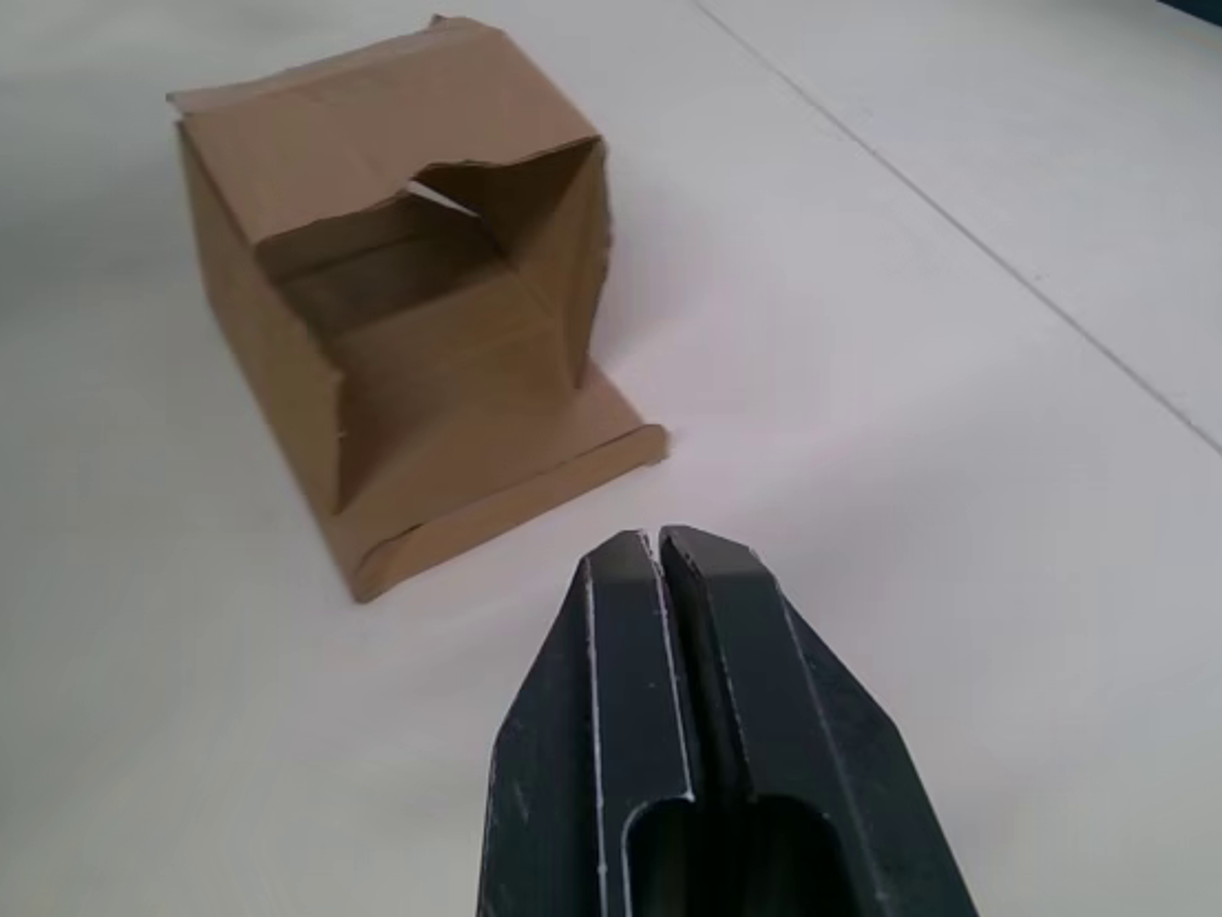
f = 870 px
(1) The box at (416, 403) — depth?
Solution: 249 millimeters
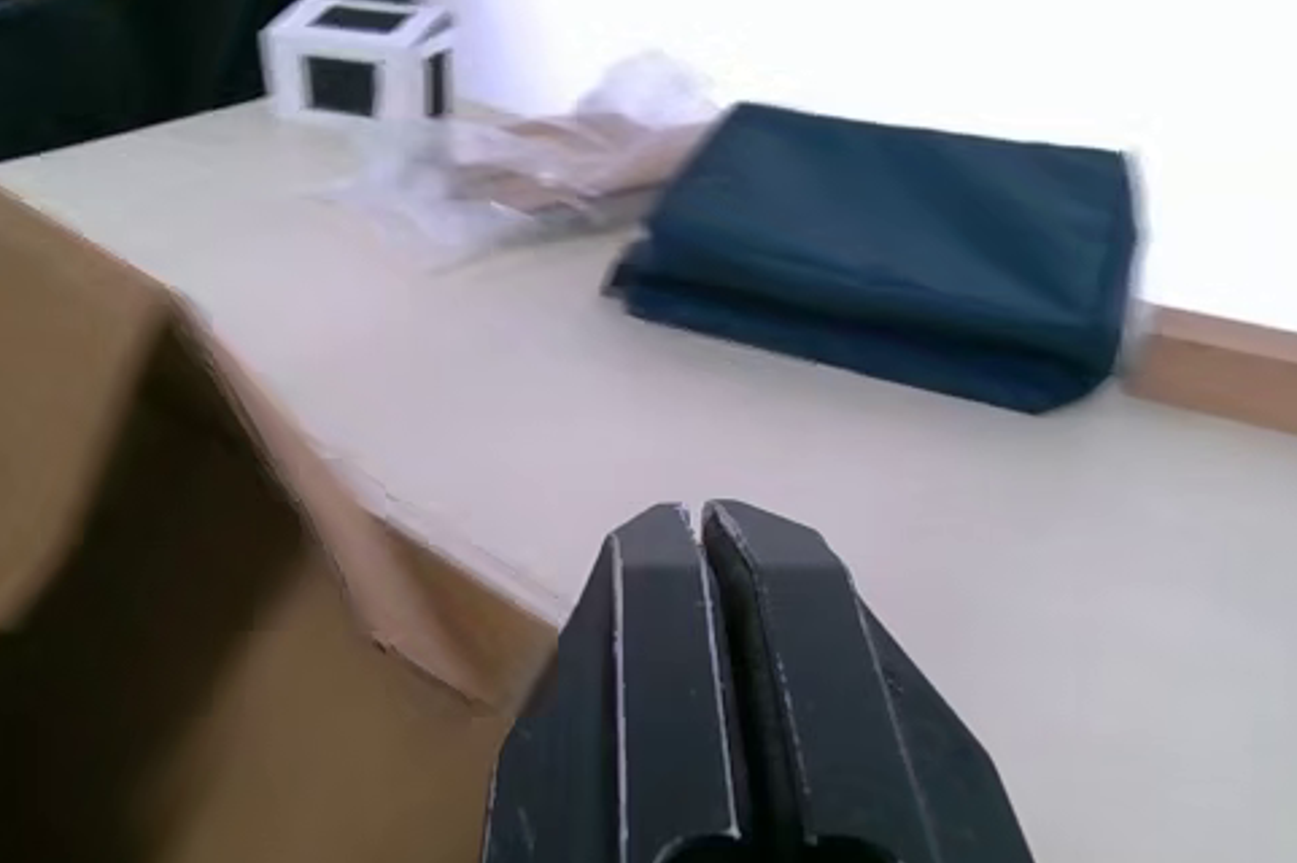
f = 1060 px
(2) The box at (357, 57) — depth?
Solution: 731 millimeters
